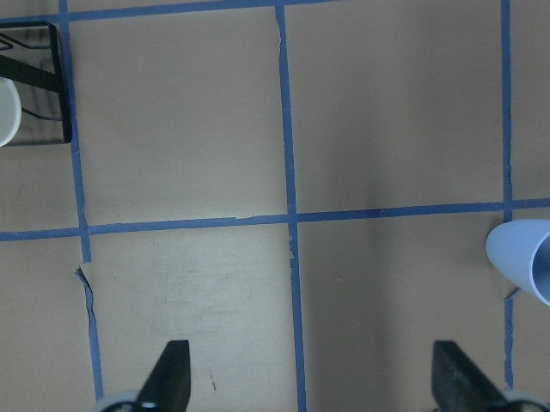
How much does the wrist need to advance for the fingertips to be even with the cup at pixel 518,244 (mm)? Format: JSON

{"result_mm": 216}

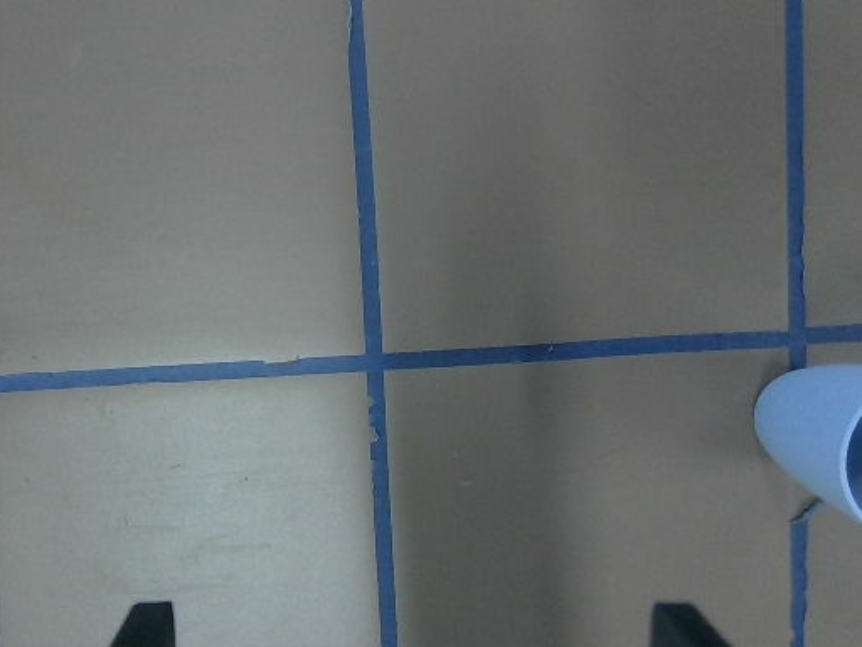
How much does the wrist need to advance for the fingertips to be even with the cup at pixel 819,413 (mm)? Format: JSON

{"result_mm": 215}

